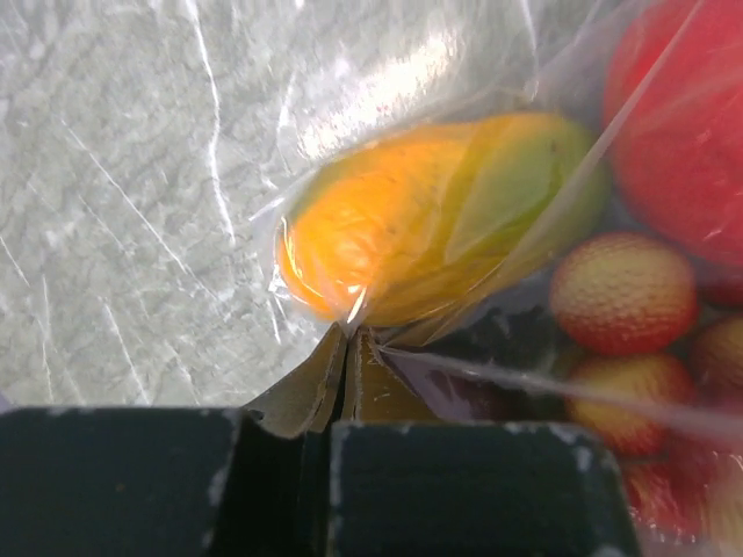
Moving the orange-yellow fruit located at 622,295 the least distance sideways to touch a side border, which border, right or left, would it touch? right
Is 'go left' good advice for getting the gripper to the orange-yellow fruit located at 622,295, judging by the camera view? no
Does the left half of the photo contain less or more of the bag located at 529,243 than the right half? less
